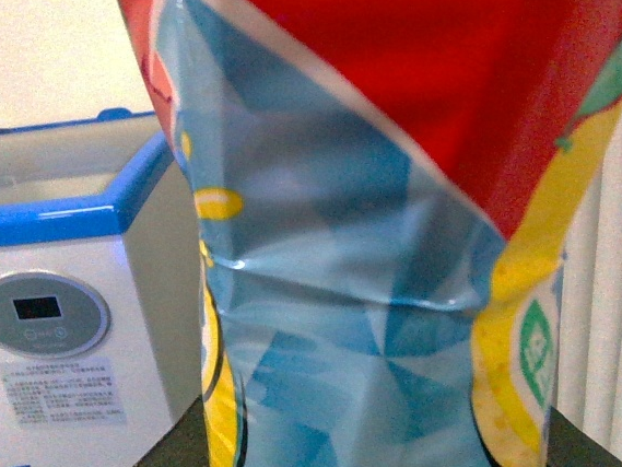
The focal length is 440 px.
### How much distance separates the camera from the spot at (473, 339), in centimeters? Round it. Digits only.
6

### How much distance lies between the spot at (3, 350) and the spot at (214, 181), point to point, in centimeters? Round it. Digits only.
35

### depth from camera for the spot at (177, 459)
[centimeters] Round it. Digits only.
7

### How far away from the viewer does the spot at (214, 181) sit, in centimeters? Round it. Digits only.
6

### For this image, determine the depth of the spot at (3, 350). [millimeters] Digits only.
323

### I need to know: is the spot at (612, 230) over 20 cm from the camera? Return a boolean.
true

